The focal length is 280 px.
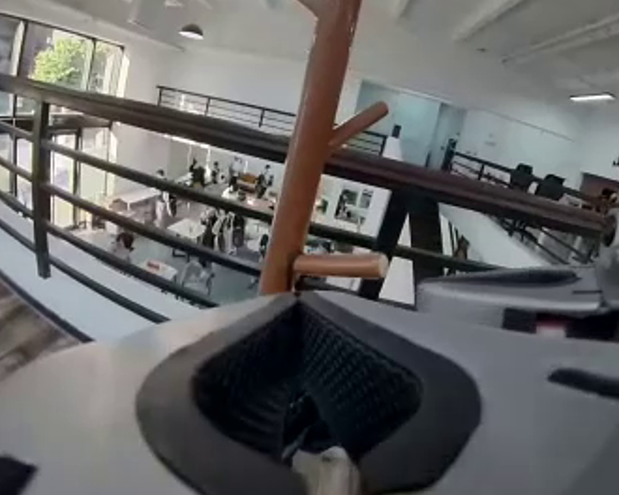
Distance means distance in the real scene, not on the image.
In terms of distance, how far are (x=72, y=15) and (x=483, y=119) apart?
9299mm

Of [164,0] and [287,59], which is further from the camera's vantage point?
[287,59]

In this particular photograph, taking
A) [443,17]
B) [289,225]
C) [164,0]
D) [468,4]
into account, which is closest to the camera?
[289,225]

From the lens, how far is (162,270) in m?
4.49

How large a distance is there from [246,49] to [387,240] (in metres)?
6.68

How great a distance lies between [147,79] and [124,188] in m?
2.83

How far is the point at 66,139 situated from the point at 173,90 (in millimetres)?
2835

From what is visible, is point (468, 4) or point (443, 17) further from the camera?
point (443, 17)

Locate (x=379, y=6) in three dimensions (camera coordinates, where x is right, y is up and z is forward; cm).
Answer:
(169.0, 519.0, 465.8)

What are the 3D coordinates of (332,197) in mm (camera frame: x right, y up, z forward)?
(557, 1142, 6576)

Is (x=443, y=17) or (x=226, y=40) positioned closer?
(x=443, y=17)

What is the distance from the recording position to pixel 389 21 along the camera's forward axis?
16.480 ft

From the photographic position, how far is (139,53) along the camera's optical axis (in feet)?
16.07

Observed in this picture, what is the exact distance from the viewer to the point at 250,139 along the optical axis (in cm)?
71.2

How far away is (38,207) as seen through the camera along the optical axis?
3.092 ft

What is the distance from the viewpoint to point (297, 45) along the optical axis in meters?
5.35

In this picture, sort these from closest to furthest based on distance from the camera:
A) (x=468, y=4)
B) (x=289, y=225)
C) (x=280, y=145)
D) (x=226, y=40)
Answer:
(x=289, y=225) → (x=280, y=145) → (x=468, y=4) → (x=226, y=40)

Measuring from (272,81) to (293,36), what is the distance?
1.20 m

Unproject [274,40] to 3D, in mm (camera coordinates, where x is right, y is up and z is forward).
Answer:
(-789, 4715, 5285)

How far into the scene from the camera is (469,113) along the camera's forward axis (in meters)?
5.90

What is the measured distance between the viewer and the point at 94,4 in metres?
2.97

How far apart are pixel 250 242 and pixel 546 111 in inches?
327.56

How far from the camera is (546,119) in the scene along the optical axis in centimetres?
579.2
